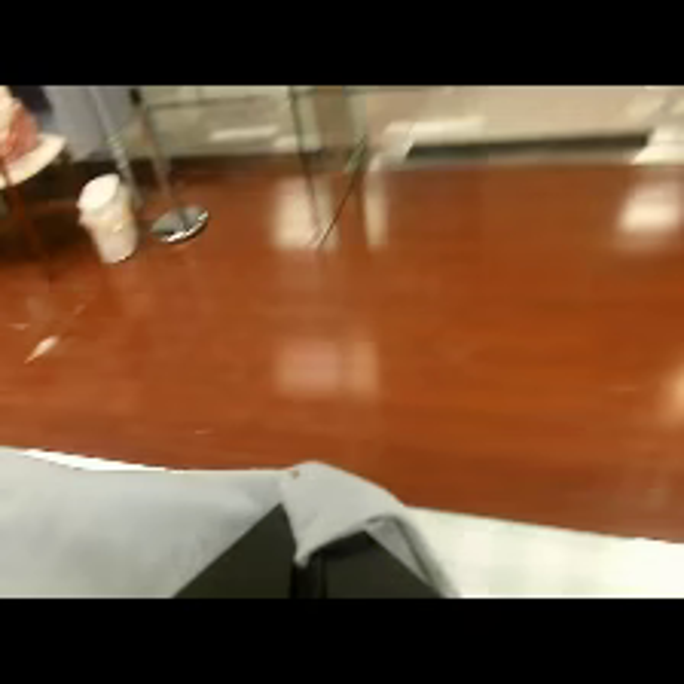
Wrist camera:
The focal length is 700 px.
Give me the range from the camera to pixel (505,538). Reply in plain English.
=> It's 78 cm away.
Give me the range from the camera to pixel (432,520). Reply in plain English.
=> It's 81 cm away.
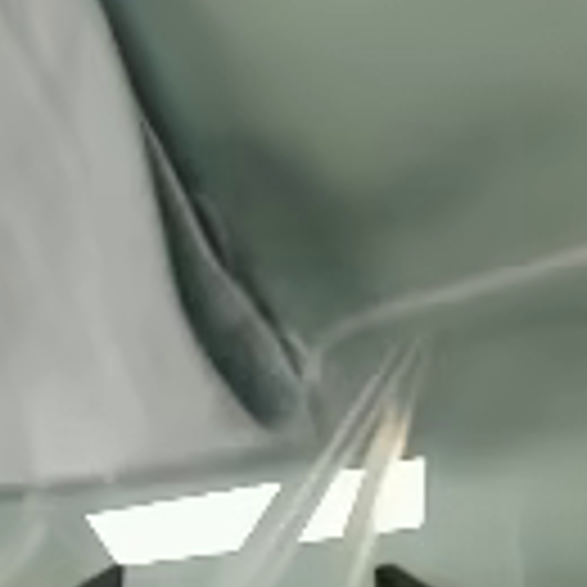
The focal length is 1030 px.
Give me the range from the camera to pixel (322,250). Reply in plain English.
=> It's 18 cm away.
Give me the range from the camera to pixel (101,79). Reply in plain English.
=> It's 18 cm away.
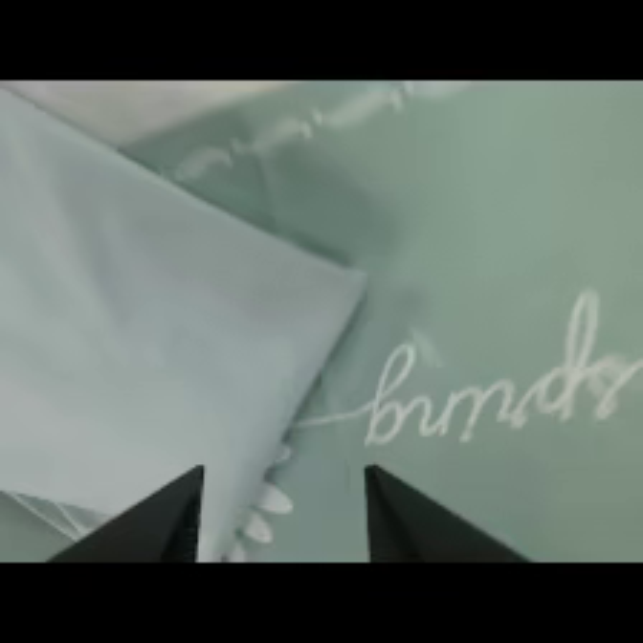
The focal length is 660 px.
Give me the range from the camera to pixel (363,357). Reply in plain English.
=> It's 27 cm away.
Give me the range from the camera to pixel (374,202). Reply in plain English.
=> It's 25 cm away.
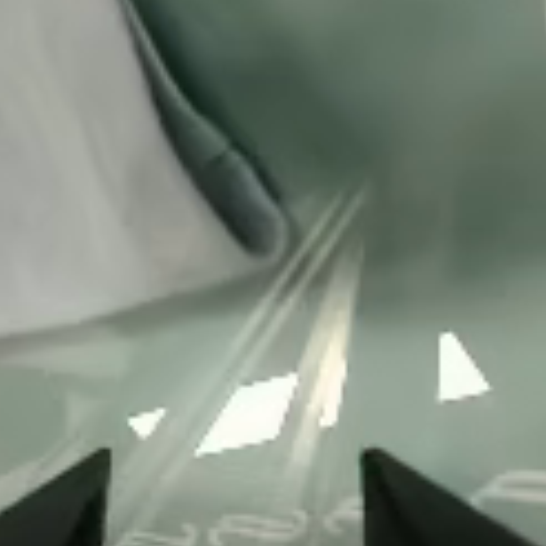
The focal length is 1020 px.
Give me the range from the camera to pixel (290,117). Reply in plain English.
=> It's 18 cm away.
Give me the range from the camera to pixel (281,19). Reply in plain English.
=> It's 17 cm away.
